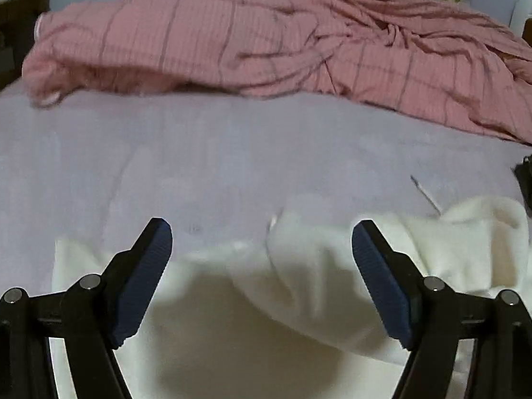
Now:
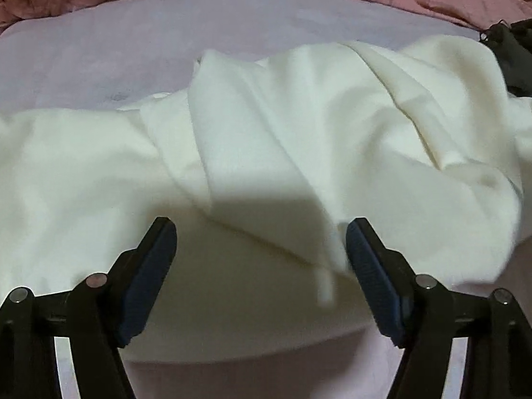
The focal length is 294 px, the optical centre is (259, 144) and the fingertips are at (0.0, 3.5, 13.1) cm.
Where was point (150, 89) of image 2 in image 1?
[225, 228]
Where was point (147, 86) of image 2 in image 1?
[222, 222]
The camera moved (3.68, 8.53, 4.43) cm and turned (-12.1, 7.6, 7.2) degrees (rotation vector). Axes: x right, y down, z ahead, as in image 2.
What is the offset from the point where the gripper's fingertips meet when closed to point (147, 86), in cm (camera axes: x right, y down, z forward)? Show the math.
Match in image 1: (222, 222)
Lens distortion: too large to triangulate
Depth ≈ 28.1 cm
Right of the camera ≈ -11.5 cm
Down from the camera ≈ -6.0 cm
Offset = (right, down, depth) - fingertips = (-11.5, -6.0, 28.1) - (0.0, 3.5, 13.1) = (-11.5, -9.5, 15.0) cm
Would closing now pinch that exact spot? no
